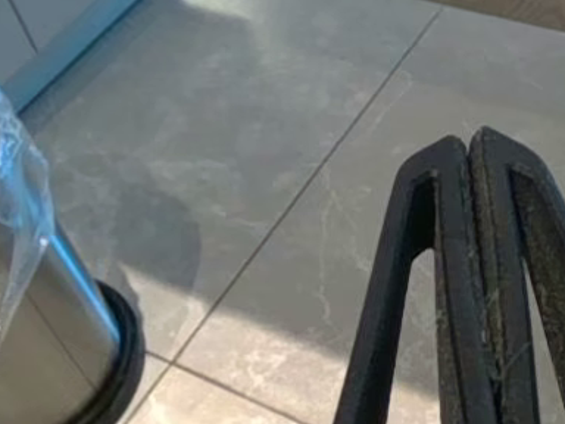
Question: What's the range from the camera to point [139, 136] in m?
Answer: 1.149 m

Question: Need the camera-distance difference: point [87, 145] minus point [75, 278]. Give it in m.
Answer: 0.300 m

Question: In this picture, how far from the camera is point [398, 105] in m?
Answer: 1.093 m

Question: Say the depth of point [249, 224]. Give it in m.
Answer: 1.023 m

Question: From this vantage point, how far off is point [517, 62] in m?
Answer: 1.097 m

